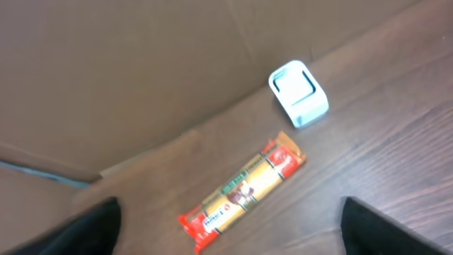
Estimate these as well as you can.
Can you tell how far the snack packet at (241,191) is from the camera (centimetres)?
51.6 cm

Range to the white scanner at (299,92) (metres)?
0.506 m

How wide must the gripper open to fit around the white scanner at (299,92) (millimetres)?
93 mm

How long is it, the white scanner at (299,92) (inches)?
5.7 in

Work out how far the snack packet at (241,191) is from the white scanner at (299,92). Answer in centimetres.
25.5 cm

